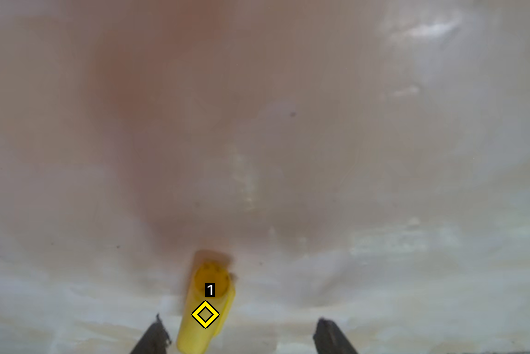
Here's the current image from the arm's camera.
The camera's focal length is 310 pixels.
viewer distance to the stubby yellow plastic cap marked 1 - 9 centimeters
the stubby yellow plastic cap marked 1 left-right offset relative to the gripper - 1 centimeter left
